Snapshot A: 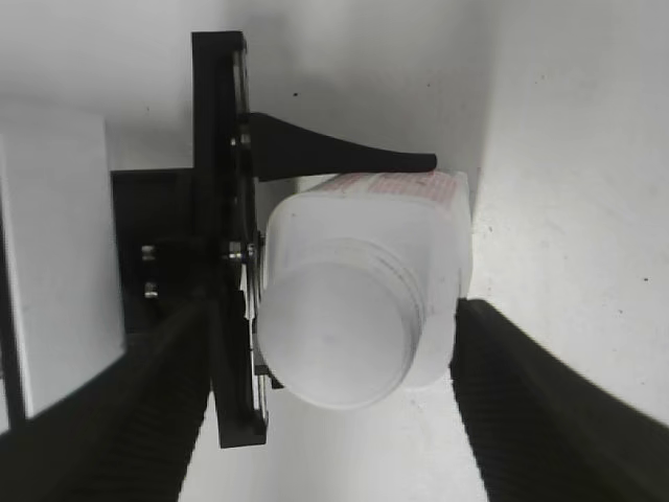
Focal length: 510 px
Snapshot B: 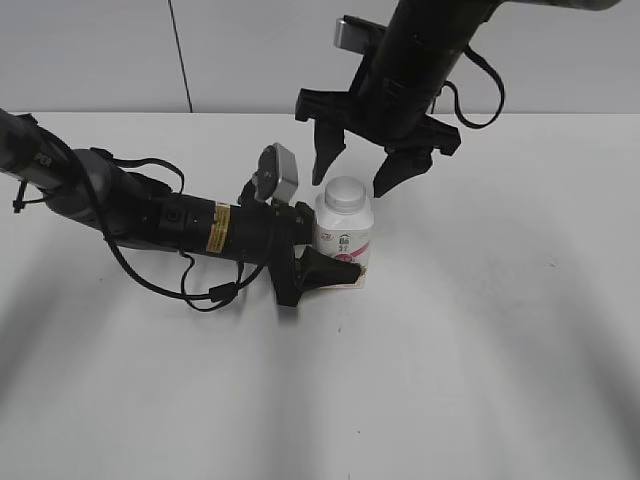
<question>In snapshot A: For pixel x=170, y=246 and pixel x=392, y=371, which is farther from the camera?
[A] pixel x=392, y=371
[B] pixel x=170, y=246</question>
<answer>B</answer>
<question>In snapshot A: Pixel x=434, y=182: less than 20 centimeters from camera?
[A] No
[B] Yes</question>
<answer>B</answer>
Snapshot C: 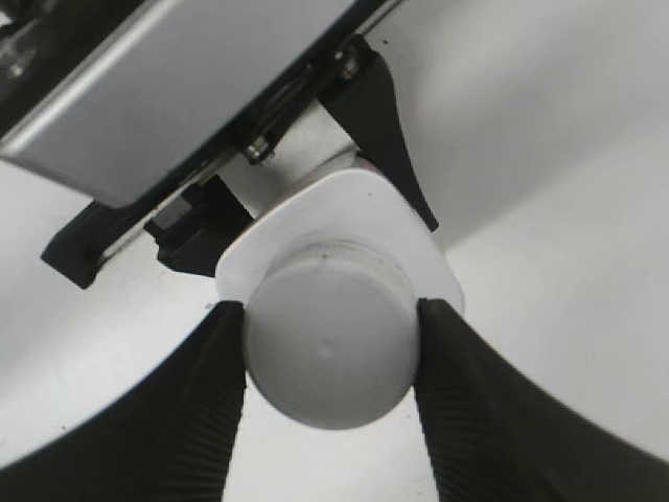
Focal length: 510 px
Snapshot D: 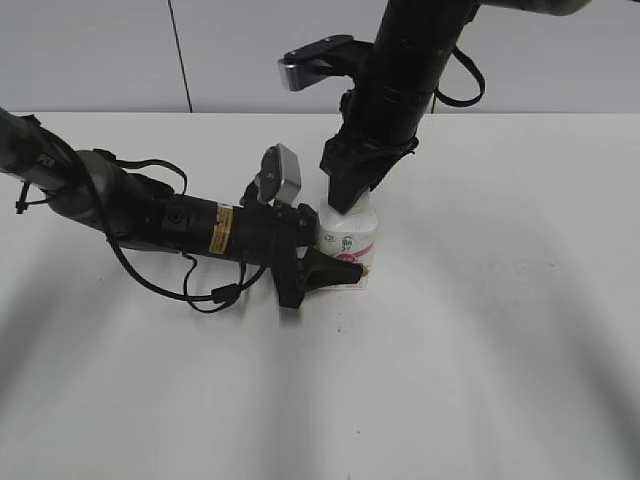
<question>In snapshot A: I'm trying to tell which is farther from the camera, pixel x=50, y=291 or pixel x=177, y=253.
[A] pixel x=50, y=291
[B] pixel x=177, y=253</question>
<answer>B</answer>
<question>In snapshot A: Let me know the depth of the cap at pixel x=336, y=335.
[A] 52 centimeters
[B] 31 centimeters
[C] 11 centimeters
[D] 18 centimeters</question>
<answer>C</answer>
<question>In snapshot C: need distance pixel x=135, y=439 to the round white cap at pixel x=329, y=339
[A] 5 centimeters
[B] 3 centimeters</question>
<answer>A</answer>
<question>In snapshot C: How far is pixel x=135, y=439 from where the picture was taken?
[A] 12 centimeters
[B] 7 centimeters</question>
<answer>B</answer>
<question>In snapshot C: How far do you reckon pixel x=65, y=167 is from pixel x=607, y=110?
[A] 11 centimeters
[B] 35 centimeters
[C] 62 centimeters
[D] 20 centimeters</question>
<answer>D</answer>
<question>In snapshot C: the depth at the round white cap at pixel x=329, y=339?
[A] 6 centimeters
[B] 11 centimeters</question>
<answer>B</answer>
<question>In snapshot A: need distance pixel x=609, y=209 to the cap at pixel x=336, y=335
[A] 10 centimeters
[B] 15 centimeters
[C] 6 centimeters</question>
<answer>B</answer>
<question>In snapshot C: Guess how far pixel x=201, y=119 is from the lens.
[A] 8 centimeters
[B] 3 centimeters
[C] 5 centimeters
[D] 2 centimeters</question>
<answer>A</answer>
